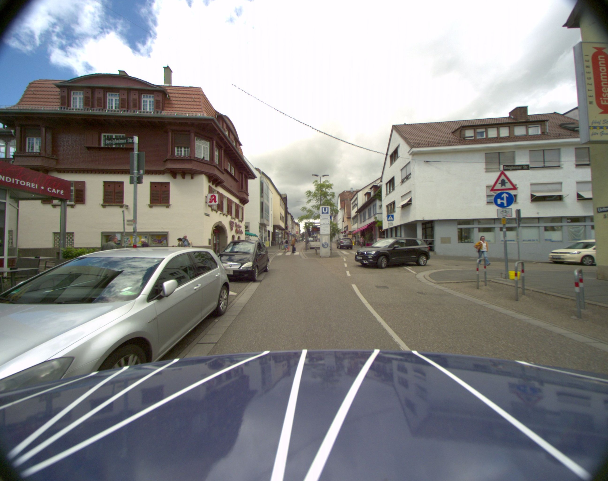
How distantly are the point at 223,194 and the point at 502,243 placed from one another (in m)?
23.4

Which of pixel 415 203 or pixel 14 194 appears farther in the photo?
pixel 415 203

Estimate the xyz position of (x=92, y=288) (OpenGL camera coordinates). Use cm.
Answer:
(-331, -70, -332)

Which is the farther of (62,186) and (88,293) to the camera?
(62,186)

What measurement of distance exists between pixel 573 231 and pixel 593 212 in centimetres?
1569

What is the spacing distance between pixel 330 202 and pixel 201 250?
38.3ft

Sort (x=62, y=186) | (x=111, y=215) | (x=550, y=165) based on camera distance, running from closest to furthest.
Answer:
(x=62, y=186) → (x=111, y=215) → (x=550, y=165)

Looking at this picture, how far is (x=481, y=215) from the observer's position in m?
17.4

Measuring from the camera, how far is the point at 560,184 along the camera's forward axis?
1688 cm

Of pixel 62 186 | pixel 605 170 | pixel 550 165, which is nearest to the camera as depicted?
pixel 605 170

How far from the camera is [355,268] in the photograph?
39.3ft

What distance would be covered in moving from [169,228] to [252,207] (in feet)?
53.1

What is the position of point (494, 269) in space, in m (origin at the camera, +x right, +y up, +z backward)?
(10.48, -1.44, -11.83)

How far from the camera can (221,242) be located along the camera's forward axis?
720 inches

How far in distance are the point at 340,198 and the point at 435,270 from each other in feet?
198

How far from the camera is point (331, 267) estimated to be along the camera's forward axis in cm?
1212

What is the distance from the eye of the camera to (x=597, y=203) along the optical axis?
668cm

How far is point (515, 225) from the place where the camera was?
17.3 meters

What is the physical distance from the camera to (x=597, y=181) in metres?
6.69

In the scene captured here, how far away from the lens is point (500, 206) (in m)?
7.39

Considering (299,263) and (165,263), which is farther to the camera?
(299,263)

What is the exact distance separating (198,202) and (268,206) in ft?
64.5

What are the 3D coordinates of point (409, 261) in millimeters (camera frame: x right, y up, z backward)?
(5527, -955, -11298)
